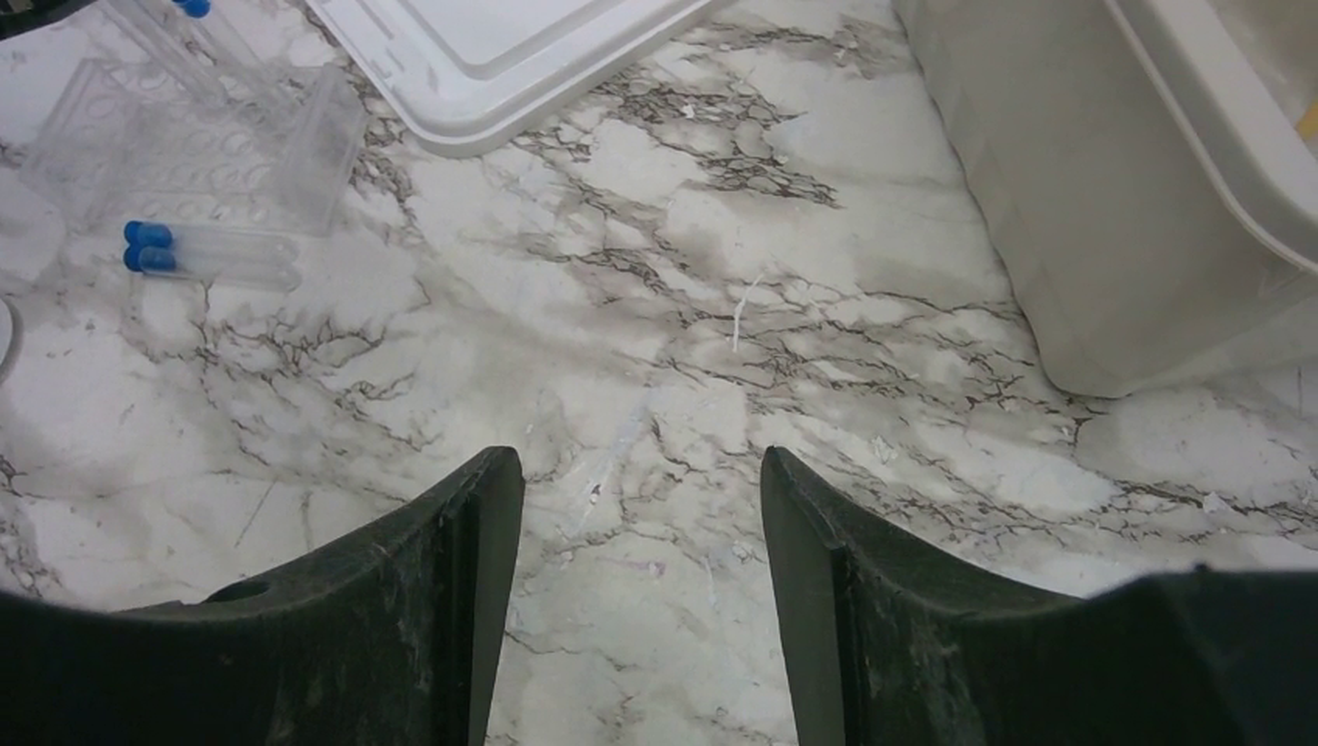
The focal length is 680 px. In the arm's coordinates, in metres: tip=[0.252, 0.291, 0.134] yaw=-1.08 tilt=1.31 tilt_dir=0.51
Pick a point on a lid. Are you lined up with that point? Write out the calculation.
Lid: pixel (1256, 159)
Where the gripper would land if it went straight down: (675, 559)
Error right in the picture ≈ 0.133 m
Error up in the picture ≈ 0.055 m
Picture right, in the arm's axes = (cos(yaw), sin(yaw)) = (cos(-1.08), sin(-1.08)) = (0.471, -0.882)
Picture up, in the arm's axes = (-sin(yaw), cos(yaw)) = (0.882, 0.471)
Move = error right · picture right + error up · picture up = 0.133 · (0.471, -0.882) + 0.055 · (0.882, 0.471) = (0.111, -0.091) m
New position = tip + move = (0.252, 0.291) + (0.111, -0.091) = (0.363, 0.200) m
Distance to move = √(0.111² + (-0.091)²) = 0.144 m
Lined up (within 0.02 m)? 0.144 ≥ 0.02, so no
